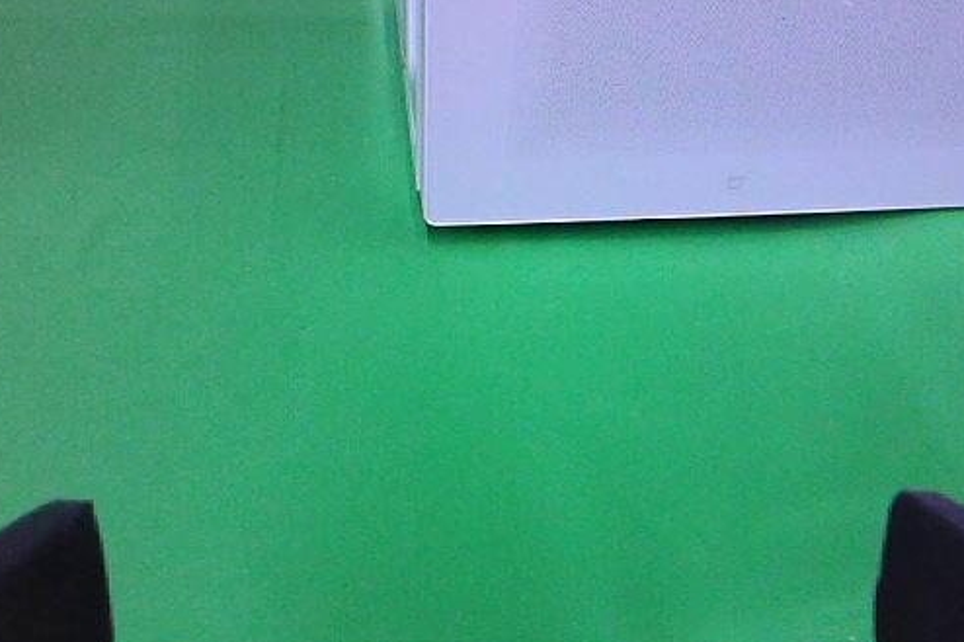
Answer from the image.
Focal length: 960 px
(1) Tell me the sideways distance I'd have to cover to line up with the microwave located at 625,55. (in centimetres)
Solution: right: 6.5 centimetres
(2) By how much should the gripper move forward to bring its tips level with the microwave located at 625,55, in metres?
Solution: ~0.361 metres
